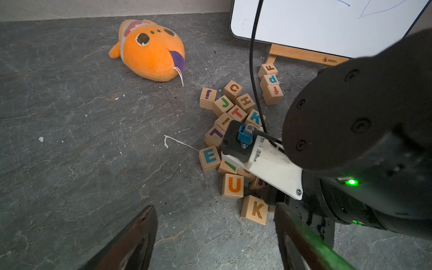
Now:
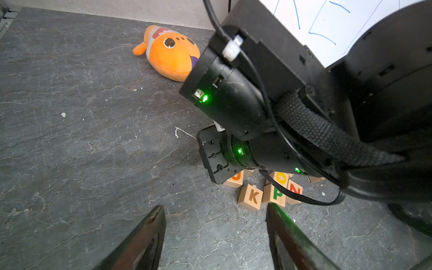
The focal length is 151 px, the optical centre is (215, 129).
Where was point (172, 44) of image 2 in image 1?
[146, 40]
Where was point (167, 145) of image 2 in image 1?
[156, 158]
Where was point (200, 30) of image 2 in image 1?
[186, 15]
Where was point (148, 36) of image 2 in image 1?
[121, 35]
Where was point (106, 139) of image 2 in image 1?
[89, 161]
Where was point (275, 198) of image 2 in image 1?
hidden
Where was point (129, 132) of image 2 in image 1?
[113, 148]
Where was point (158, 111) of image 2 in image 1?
[143, 119]
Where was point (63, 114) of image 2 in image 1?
[41, 138]
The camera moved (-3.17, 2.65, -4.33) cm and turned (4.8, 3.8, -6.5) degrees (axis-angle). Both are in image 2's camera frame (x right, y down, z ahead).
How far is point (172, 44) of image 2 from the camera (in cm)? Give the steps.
In image 1: (146, 40)
Lens distortion: small, but non-square pixels can throw off triangulation
Depth by eye ≈ 29.9 cm
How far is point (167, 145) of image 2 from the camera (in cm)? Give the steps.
In image 1: (156, 158)
Lens distortion: small
Corrected for the turn = (156, 158) rotated by (-4.8, -3.8, 6.5) degrees = (139, 165)
Parallax in x = 139 - 167 = -28 px
Pixels from centre = 139 - 215 = -76 px
Depth = (focal length * move right - pixels from centre * move ahead) / parallax = (151 * (-3.17) - (-76) * (-4.33)) / (-28) = (-478.67 - 329.08) / (-28) = -807.75 / (-28) = 28.8 cm
